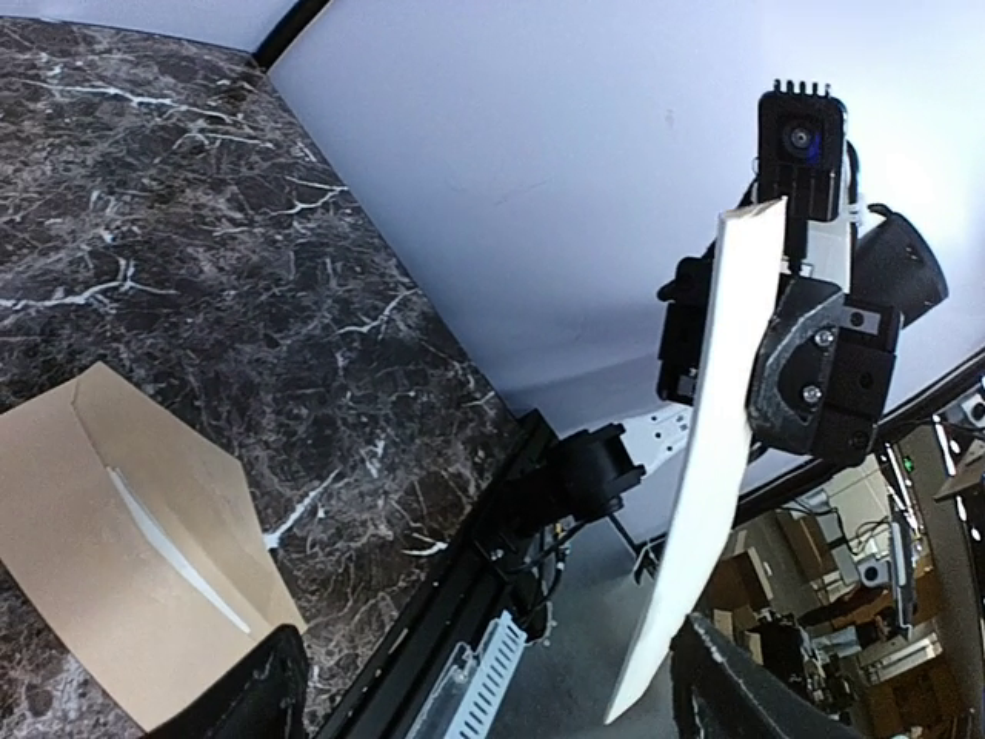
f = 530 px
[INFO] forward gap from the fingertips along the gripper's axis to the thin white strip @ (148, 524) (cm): 14.0
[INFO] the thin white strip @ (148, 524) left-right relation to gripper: left
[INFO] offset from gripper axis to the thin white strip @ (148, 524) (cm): left by 20.0 and down by 10.3
